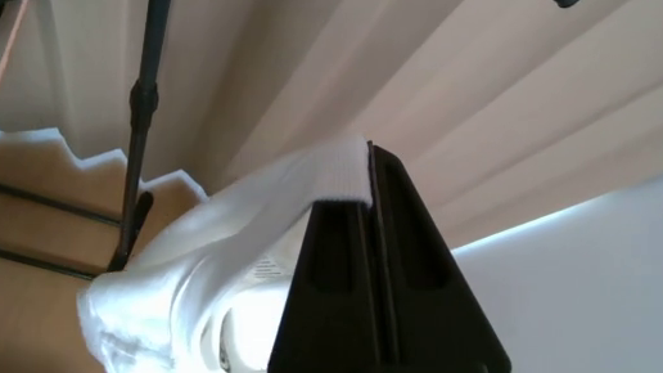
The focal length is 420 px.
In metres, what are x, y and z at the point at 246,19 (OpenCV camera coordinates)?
(-0.159, -0.310, 0.770)

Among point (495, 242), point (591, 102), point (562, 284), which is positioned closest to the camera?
point (591, 102)

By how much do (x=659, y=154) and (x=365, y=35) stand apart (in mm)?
657

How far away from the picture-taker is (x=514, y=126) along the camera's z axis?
2.752 ft

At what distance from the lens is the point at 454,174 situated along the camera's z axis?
1029 mm

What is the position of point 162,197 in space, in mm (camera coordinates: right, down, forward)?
(-531, 34, 1312)

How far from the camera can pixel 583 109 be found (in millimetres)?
767

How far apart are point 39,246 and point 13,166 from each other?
247mm

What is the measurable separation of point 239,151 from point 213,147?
10.5 centimetres

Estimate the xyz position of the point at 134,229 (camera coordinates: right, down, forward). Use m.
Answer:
(-0.567, 0.124, 1.200)

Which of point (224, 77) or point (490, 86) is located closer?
point (490, 86)

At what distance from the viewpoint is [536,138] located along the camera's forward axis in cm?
85.8

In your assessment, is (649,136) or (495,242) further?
(495,242)

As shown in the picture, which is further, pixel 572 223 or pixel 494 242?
pixel 494 242

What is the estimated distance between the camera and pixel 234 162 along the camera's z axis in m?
1.139

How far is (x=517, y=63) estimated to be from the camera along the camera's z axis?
0.699 m

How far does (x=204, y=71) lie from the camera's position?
0.886m

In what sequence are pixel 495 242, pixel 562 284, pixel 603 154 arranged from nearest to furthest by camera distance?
pixel 603 154, pixel 562 284, pixel 495 242

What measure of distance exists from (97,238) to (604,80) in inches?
50.31

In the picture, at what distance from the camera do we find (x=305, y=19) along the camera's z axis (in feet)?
2.308

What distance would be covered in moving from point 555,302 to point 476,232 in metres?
0.315

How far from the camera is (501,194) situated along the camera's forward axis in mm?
1073

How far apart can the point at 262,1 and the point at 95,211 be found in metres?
0.848
